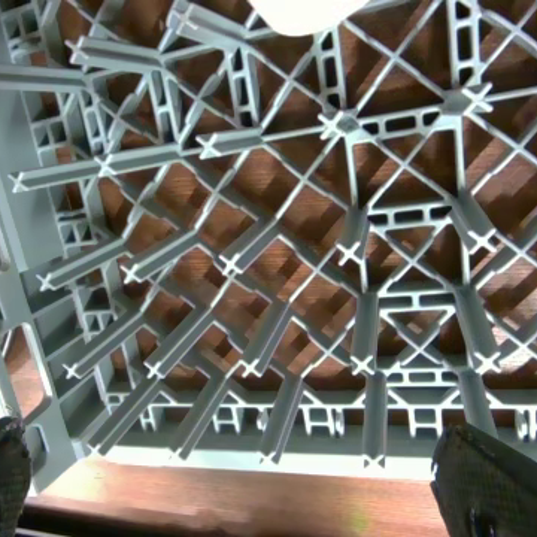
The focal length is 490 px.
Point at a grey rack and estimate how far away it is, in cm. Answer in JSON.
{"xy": [242, 425], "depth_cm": 34.7}
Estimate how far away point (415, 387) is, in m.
0.299
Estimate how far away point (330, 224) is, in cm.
29.5
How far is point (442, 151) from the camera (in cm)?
25.8
